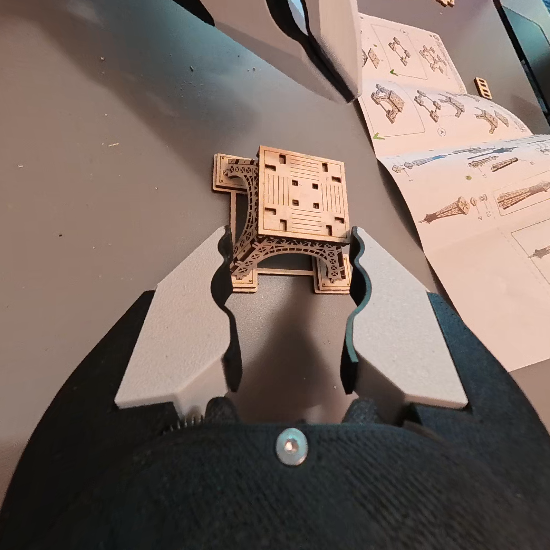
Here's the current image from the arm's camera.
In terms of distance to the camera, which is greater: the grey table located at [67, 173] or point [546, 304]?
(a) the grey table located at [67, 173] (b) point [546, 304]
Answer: (b)
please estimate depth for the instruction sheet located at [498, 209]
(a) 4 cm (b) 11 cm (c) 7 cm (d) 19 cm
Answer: (d)
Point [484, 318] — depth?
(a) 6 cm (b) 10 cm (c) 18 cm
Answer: (c)
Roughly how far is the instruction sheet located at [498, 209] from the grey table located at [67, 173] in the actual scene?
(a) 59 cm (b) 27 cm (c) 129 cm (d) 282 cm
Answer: (b)
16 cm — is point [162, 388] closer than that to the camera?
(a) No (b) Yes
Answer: (b)
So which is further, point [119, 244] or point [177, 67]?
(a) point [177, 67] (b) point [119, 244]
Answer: (a)
